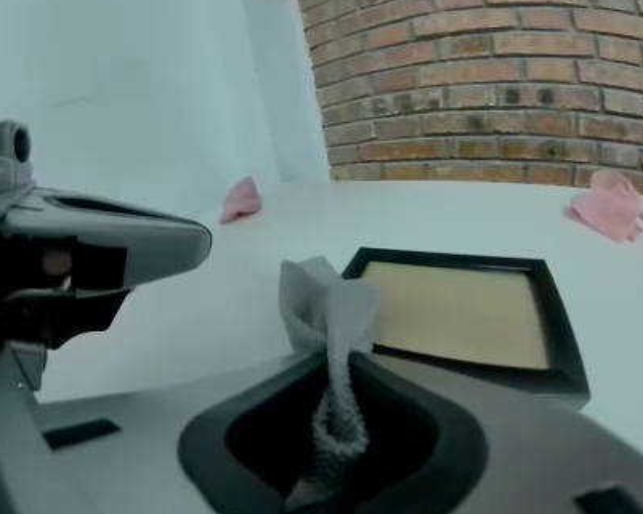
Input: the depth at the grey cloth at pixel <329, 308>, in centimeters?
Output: Around 11.6 centimeters.
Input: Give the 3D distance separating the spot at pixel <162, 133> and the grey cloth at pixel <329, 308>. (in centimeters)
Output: It comes to 58.2 centimeters.
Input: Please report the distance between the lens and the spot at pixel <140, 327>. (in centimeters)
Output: Somewhere near 19.6 centimeters.
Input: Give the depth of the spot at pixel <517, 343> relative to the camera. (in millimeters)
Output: About 105 millimeters.
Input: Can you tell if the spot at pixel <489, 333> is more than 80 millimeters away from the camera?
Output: Yes.
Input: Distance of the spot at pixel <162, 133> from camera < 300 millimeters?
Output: No.
